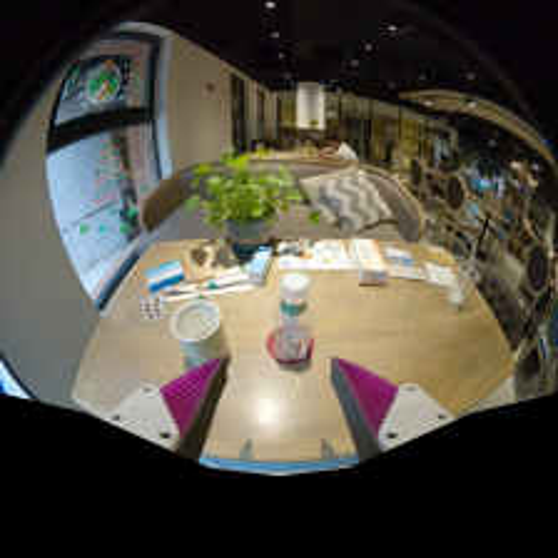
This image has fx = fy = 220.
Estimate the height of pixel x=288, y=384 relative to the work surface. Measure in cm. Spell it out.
zero centimetres

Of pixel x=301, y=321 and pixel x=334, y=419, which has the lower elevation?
pixel x=334, y=419

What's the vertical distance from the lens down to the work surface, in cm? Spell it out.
thirty-six centimetres

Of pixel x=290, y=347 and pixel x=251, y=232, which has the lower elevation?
pixel x=290, y=347

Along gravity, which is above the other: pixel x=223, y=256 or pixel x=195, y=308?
pixel x=195, y=308

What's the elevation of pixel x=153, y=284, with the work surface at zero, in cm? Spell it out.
two centimetres

